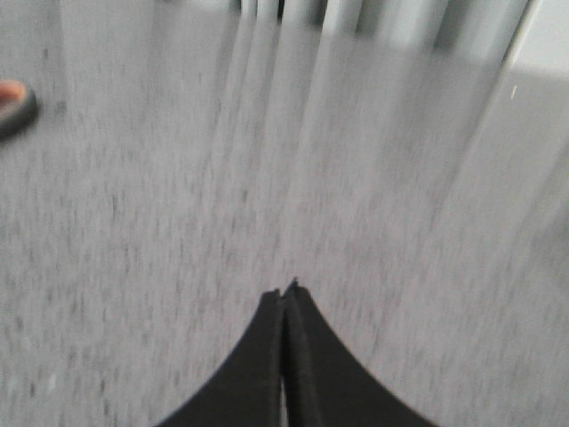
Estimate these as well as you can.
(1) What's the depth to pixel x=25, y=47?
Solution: 377 millimeters
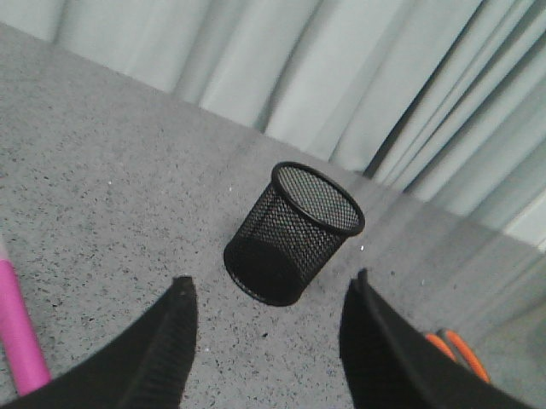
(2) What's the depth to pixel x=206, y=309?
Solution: 315 millimeters
